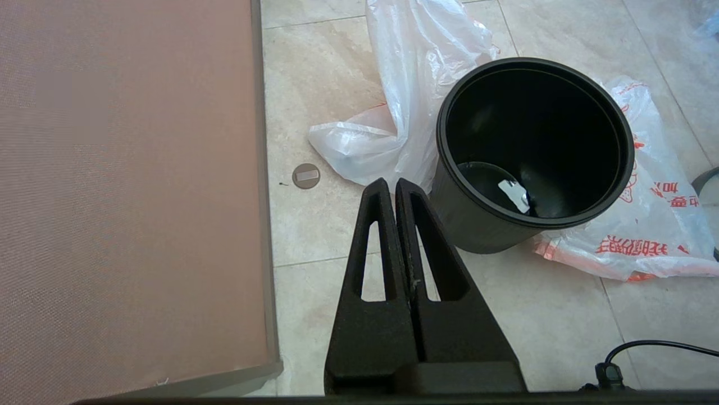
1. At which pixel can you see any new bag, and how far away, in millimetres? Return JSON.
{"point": [657, 225], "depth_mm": 652}
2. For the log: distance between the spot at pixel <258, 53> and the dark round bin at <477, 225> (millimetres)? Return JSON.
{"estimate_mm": 669}
